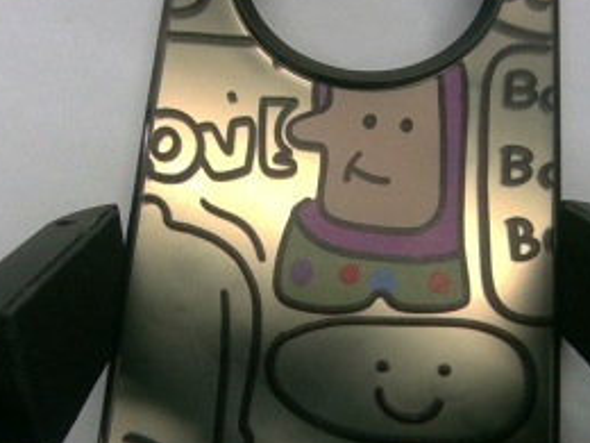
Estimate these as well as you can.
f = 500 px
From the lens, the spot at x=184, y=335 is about 79 mm away.
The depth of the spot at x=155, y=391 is 77 mm.
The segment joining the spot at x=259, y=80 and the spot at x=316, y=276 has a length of 37 mm.
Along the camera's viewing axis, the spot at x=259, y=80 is 91 mm out.
